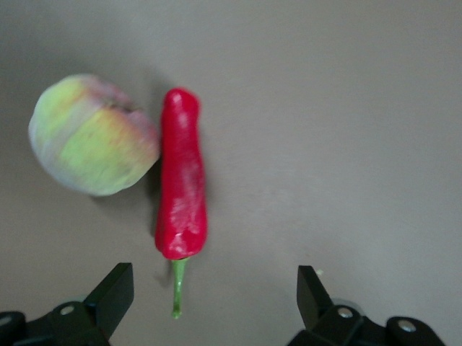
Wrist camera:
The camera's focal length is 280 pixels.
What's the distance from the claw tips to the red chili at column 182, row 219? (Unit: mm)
59
